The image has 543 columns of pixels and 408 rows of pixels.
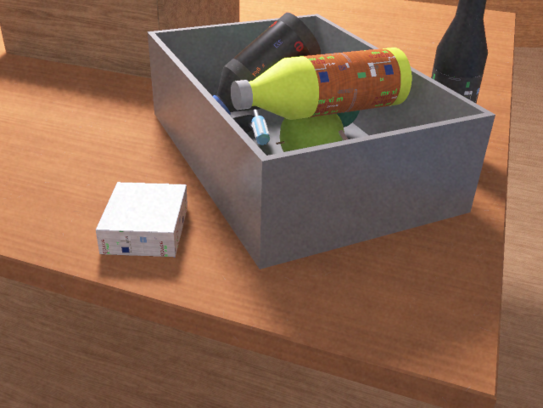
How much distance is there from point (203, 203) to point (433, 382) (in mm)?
319

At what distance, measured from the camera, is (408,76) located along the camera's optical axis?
67.4 cm

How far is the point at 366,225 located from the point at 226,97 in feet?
0.733

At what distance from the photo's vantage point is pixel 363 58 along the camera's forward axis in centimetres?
65.8

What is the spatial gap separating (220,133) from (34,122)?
1.187 ft

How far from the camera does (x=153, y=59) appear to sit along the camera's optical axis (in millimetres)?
798

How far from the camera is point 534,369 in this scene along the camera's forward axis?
157.3cm

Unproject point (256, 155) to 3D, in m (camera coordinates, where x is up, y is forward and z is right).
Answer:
(0.042, 0.520, -0.013)

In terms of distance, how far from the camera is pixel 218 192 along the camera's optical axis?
2.130ft

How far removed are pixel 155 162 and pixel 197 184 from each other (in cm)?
7.5

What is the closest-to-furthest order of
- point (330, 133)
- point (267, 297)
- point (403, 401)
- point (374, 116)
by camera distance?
point (267, 297)
point (330, 133)
point (374, 116)
point (403, 401)

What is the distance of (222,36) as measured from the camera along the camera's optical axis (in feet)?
2.744

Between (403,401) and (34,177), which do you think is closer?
(34,177)

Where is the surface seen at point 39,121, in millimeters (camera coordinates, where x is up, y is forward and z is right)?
(116, 832, -326)

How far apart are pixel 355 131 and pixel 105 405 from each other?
0.995m

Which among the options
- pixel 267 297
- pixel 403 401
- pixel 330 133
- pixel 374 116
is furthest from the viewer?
pixel 403 401

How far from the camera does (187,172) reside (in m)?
0.727

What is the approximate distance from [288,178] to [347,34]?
36.1cm

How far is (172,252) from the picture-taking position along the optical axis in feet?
1.918

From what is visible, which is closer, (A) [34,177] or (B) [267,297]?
(B) [267,297]

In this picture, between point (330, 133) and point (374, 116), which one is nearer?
point (330, 133)

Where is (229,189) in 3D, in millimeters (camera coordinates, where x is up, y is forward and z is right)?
(14, 611, -43)

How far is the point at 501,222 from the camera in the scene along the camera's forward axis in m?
0.656
